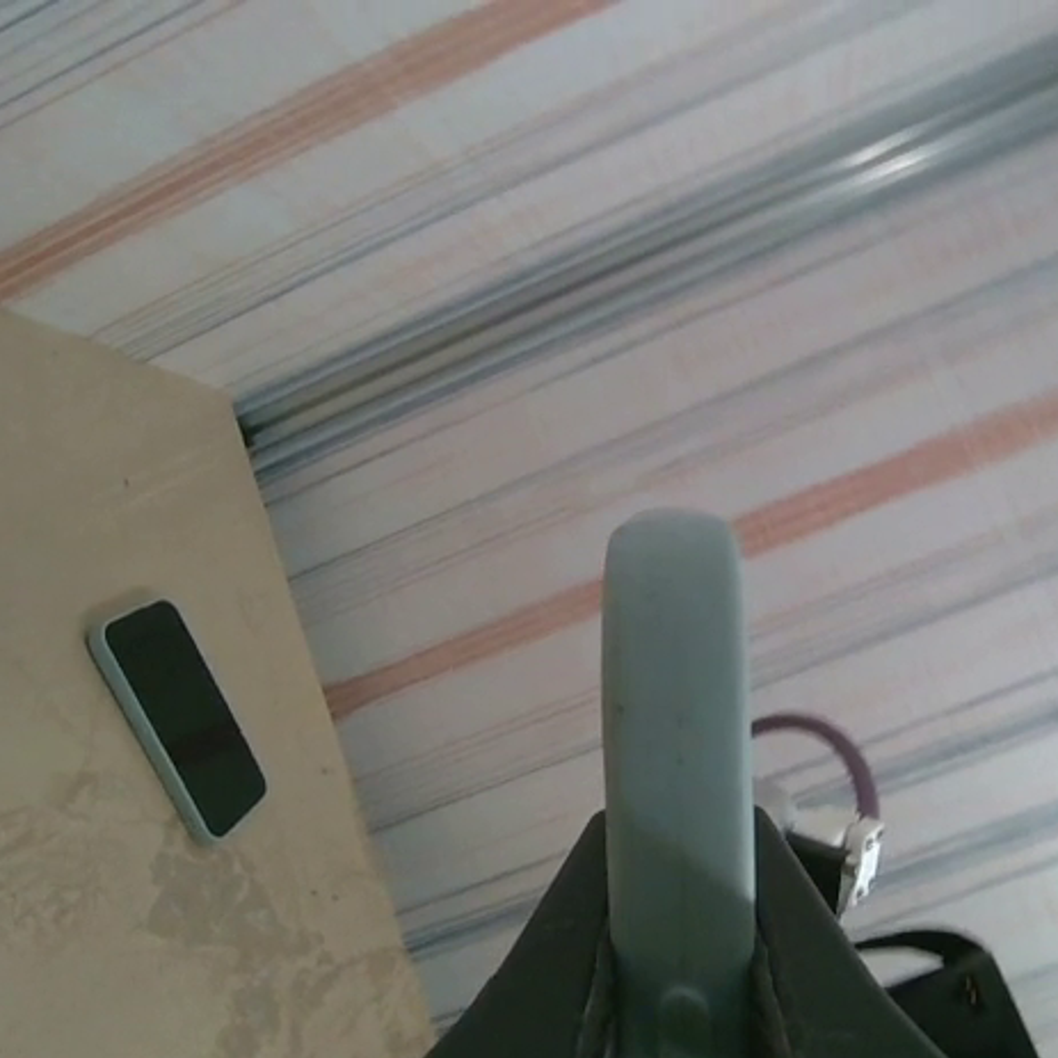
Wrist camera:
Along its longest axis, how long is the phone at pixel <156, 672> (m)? Probably 0.146 metres.
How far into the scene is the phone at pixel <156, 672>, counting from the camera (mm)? It's roughly 538 millimetres from the lens.
